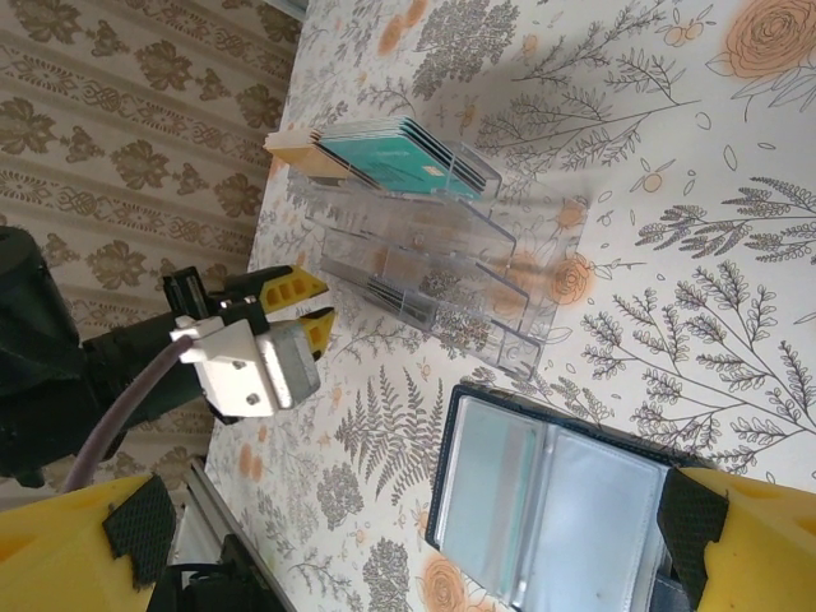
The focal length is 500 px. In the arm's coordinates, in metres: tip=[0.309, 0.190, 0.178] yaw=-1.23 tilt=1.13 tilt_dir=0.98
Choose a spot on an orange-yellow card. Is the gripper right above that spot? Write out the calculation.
Orange-yellow card: at (291, 156)
Where the gripper would land: (755, 491)
Offset right in the picture ~ -0.183 m
Offset up in the picture ~ 0.215 m
Picture right, in the arm's axes = (cos(yaw), sin(yaw)) = (cos(-1.23), sin(-1.23)) = (0.334, -0.942)
Picture up, in the arm's axes = (-sin(yaw), cos(yaw)) = (0.942, 0.334)
Move = offset right * picture right + offset up * picture up = -0.183 * (0.334, -0.942) + 0.215 * (0.942, 0.334) = (0.141, 0.244) m
Goal = tip + move = (0.309, 0.190) + (0.141, 0.244) = (0.450, 0.434) m
Distance to move = sqrt(0.141**2 + 0.244**2) = 0.282 m
Lined up (within 0.02 m)? 0.282 >= 0.02, so no
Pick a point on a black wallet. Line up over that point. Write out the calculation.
Black wallet: at (561, 510)
Where the gripper would land: (755, 491)
Offset right in the picture ~ -0.084 m
Offset up in the picture ~ -0.006 m
Picture right, in the arm's axes = (cos(yaw), sin(yaw)) = (cos(-1.23), sin(-1.23)) = (0.334, -0.942)
Picture up, in the arm's axes = (-sin(yaw), cos(yaw)) = (0.942, 0.334)
Move = offset right * picture right + offset up * picture up = -0.084 * (0.334, -0.942) + (-0.006) * (0.942, 0.334) = (-0.034, 0.077) m
Goal = tip + move = (0.309, 0.190) + (-0.034, 0.077) = (0.275, 0.267) m
Distance to move = sqrt((-0.034)**2 + 0.077**2) = 0.084 m
Already lined up (within 0.02 m)? 0.084 >= 0.02, so no
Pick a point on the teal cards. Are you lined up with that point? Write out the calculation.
Teal cards: at (395, 160)
Where the gripper would land: (755, 491)
Offset right in the picture ~ -0.085 m
Offset up in the picture ~ 0.156 m
Picture right, in the arm's axes = (cos(yaw), sin(yaw)) = (cos(-1.23), sin(-1.23)) = (0.334, -0.942)
Picture up, in the arm's axes = (-sin(yaw), cos(yaw)) = (0.942, 0.334)
Move = offset right * picture right + offset up * picture up = -0.085 * (0.334, -0.942) + 0.156 * (0.942, 0.334) = (0.119, 0.132) m
Goal = tip + move = (0.309, 0.190) + (0.119, 0.132) = (0.428, 0.322) m
Distance to move = sqrt(0.119**2 + 0.132**2) = 0.178 m
Lined up (within 0.02 m)? 0.178 >= 0.02, so no
